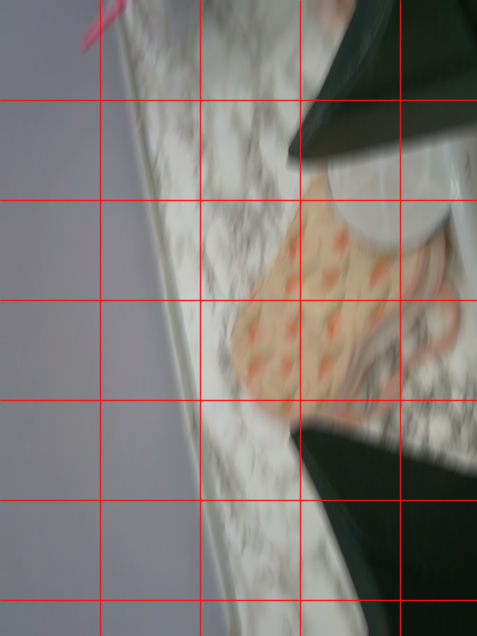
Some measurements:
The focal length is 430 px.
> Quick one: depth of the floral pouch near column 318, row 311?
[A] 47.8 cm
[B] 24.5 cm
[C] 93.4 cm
A
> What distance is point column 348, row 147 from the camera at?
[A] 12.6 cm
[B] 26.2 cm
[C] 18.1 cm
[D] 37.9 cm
A
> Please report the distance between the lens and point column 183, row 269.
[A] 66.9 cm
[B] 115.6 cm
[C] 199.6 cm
A
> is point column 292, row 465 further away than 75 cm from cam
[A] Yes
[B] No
B
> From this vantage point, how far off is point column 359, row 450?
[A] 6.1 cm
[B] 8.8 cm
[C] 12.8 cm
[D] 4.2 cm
C
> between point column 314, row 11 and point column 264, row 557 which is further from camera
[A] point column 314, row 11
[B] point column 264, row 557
B
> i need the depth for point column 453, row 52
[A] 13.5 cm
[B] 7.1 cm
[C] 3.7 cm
B
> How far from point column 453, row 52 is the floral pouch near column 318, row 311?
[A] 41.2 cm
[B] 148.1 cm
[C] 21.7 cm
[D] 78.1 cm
A
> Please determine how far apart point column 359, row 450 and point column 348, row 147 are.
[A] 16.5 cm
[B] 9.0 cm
B
